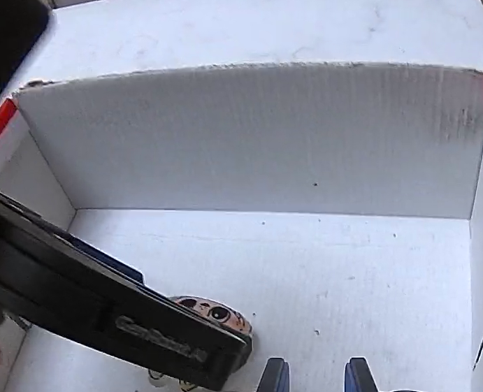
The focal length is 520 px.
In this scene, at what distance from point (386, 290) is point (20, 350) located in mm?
226

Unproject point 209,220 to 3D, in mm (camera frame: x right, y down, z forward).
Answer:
(-21, 15, 333)

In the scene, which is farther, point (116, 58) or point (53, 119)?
point (116, 58)

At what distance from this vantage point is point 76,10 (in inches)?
24.26

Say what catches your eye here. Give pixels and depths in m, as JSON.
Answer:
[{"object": "box", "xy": [252, 138], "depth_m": 0.284}]

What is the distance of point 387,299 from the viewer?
269mm

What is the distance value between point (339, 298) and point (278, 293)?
0.112 feet

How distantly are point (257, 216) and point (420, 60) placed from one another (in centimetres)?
20.0

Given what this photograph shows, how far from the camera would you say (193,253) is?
0.319m

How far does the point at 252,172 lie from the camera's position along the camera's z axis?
1.000 ft

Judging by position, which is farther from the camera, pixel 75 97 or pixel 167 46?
pixel 167 46

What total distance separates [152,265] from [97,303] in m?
0.186

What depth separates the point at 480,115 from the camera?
9.16 inches

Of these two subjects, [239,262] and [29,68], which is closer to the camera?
[239,262]

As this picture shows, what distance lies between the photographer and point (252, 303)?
28.7 centimetres

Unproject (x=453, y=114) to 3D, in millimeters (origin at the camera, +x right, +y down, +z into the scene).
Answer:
(101, -41, 238)

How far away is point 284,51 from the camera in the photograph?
1.466 feet

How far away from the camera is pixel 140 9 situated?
0.568 meters
